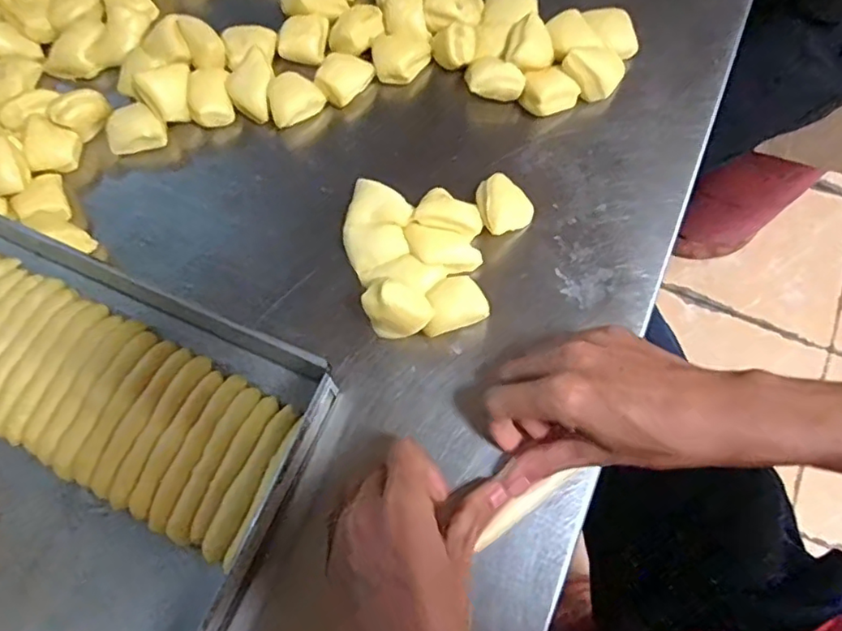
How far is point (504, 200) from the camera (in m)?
0.42
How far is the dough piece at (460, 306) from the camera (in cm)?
40.2
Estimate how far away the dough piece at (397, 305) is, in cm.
39.6
